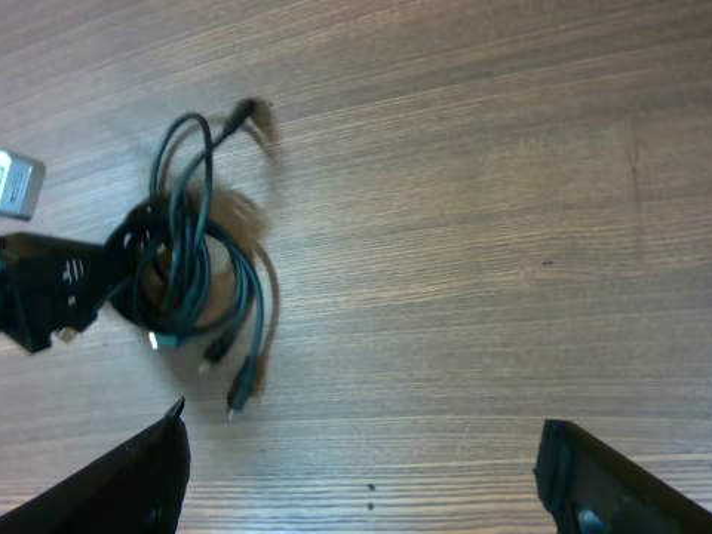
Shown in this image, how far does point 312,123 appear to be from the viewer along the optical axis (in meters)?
0.38

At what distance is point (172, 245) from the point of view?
0.40 m

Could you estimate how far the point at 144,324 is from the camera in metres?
0.40

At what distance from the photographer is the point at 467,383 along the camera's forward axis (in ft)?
1.12

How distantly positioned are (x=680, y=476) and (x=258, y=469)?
301 mm

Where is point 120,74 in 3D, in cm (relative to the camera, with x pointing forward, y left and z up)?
(42.8, 20.7, 17.0)

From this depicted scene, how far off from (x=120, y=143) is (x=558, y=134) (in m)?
0.36

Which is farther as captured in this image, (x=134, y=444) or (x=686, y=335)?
(x=686, y=335)

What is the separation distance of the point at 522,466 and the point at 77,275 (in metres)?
0.34

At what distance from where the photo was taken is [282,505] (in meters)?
0.38

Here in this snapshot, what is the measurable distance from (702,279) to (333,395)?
0.27 meters

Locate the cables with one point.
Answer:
(205, 275)

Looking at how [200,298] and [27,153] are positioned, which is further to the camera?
[27,153]

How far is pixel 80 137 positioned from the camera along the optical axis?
1.446ft

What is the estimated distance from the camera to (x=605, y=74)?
31.3cm

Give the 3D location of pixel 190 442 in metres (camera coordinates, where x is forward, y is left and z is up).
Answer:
(0.407, 0.138, -0.148)

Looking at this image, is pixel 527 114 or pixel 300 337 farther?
pixel 300 337

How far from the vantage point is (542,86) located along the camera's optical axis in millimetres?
325
